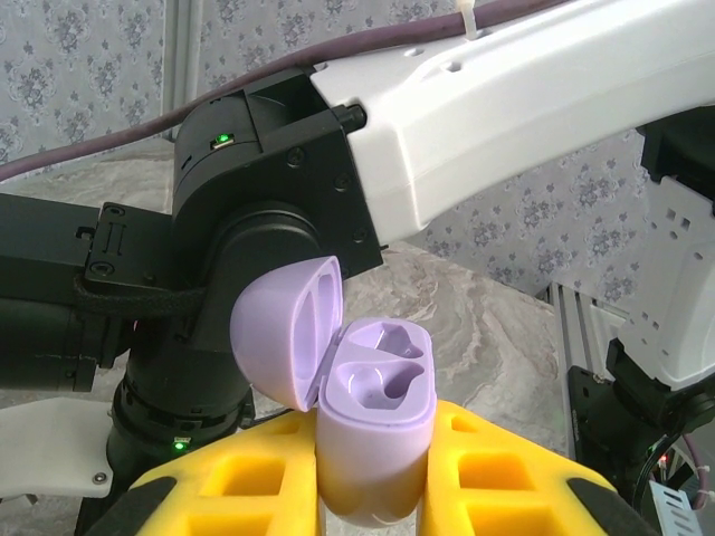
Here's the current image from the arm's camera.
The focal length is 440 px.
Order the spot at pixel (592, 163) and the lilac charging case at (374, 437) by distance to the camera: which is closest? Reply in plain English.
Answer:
Of the spot at pixel (592, 163) and the lilac charging case at (374, 437), the one in front from the camera's view is the lilac charging case at (374, 437).
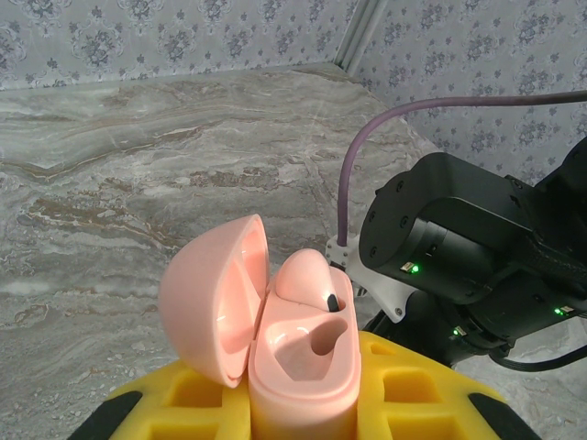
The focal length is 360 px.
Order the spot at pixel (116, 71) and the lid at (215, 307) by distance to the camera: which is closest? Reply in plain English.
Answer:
Of the spot at pixel (116, 71) and the lid at (215, 307), the one in front from the camera's view is the lid at (215, 307).
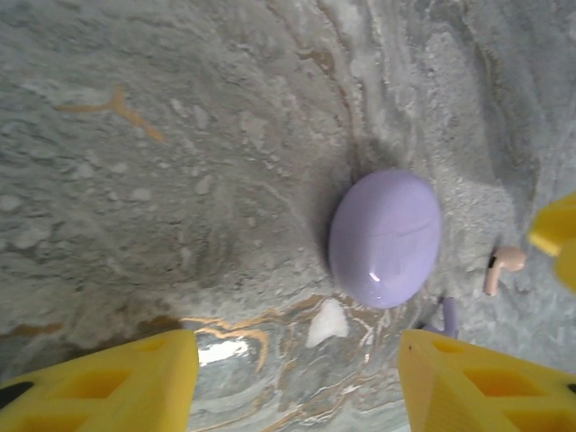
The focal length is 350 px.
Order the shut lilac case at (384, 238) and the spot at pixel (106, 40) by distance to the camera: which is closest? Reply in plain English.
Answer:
Of the shut lilac case at (384, 238) and the spot at pixel (106, 40), the one in front from the camera's view is the spot at pixel (106, 40).
